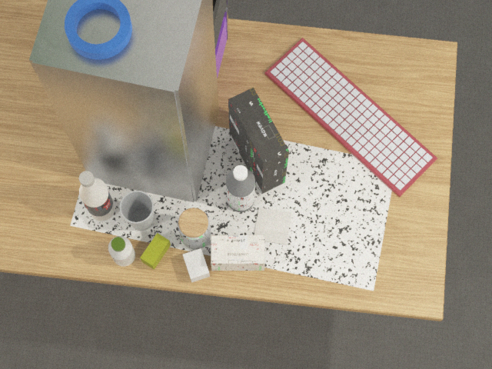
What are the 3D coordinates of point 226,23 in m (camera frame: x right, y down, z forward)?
(-0.045, -0.373, 2.222)

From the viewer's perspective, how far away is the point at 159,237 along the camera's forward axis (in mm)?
2129

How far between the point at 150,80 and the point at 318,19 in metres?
1.739

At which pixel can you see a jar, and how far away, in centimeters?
(194,228), 205.9 centimeters

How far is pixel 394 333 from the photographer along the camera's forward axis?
291.8 cm

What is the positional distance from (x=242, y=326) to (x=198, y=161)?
3.227 ft

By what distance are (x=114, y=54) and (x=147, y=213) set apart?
65.6cm

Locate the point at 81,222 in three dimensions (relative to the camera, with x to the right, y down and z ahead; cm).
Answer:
(-37.5, 8.7, 218.3)

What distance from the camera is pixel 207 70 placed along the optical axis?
1902 millimetres

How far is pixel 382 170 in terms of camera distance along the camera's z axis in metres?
2.205

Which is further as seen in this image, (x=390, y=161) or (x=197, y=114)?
(x=390, y=161)

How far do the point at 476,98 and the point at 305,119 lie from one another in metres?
1.086

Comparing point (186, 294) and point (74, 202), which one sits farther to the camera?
point (186, 294)

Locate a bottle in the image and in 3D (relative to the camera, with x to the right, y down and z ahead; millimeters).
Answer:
[121, 250], at (-267, 143, 2064)

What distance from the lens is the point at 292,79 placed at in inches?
89.41

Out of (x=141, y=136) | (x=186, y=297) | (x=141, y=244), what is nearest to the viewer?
(x=141, y=136)

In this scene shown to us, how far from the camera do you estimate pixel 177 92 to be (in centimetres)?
158.3

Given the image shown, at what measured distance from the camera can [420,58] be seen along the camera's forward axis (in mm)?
2307

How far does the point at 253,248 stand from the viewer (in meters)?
2.091
